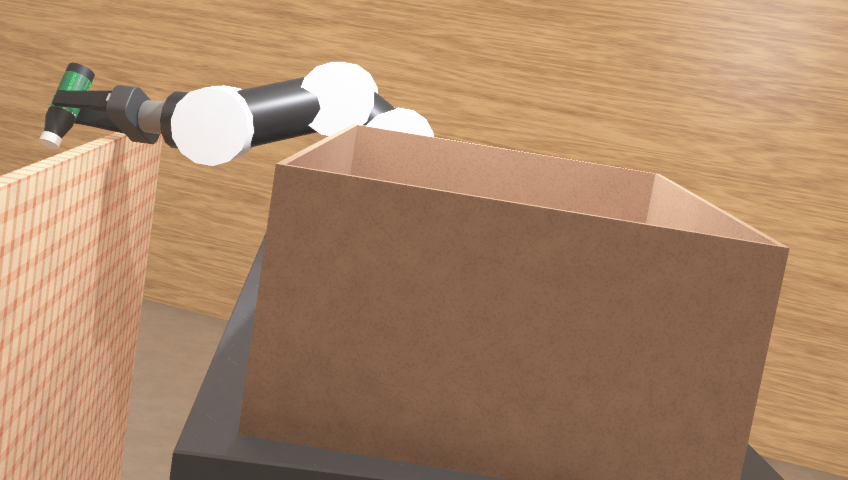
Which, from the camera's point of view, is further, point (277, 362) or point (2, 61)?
point (2, 61)

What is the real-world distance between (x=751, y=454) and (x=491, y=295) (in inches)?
14.20

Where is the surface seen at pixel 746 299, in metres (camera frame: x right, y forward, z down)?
(0.249, 0.883, 0.046)

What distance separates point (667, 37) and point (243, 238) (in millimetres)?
1769

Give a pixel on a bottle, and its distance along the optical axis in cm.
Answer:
[65,115], 169.5 cm

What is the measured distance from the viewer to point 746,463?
1054 mm

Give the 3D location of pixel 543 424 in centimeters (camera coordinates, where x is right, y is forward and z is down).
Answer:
(9.5, 90.4, 14.6)

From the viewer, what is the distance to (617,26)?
12.744ft

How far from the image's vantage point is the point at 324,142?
113.5cm

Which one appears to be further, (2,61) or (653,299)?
(2,61)

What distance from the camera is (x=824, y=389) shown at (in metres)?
3.773

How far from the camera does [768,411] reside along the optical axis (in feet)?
12.598

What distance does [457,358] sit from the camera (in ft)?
2.949

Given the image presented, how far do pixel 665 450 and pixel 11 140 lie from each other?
434.2cm

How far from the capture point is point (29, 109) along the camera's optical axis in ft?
15.467

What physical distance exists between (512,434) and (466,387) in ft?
0.174

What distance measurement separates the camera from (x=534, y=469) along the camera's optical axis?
910mm

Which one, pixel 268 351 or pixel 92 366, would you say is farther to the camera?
pixel 92 366
